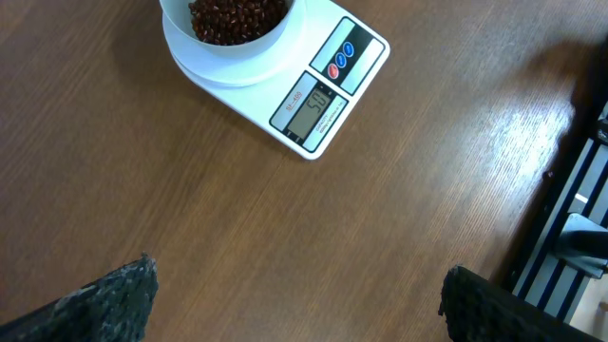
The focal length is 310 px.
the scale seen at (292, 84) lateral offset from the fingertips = left 13 mm
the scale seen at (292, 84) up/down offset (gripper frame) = up 14 mm
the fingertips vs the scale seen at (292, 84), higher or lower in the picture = lower
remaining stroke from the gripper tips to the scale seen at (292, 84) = 251 mm
